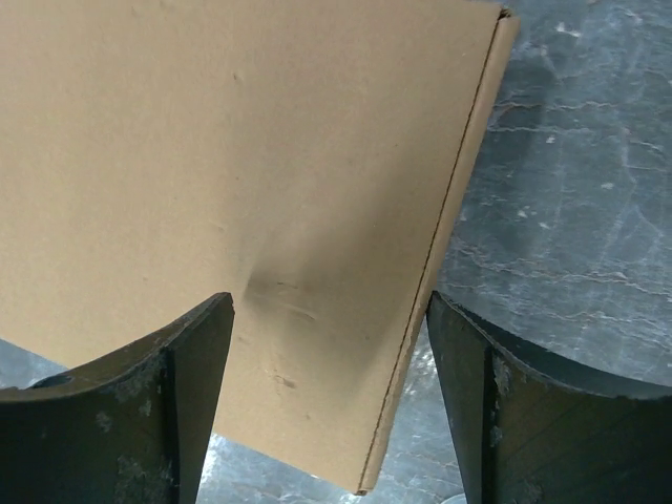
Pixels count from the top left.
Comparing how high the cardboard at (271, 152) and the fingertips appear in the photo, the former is higher.
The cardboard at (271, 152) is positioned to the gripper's left.
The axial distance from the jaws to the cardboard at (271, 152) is 1.5 inches.
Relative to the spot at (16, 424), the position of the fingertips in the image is higher.
